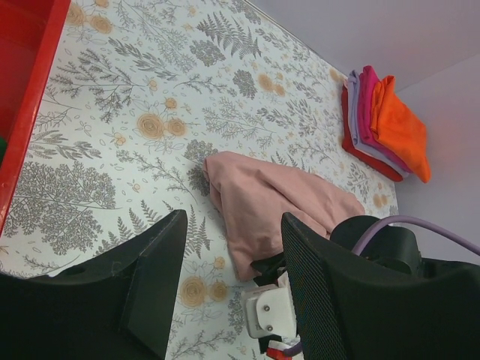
Vertical direction in the photo, the red tray at [31, 22] to the pink cloth at [252, 191]: down.
If the red tray at [31, 22] were picked up and set down at the pink cloth at [252, 191], it would have traveled across the image to the right.
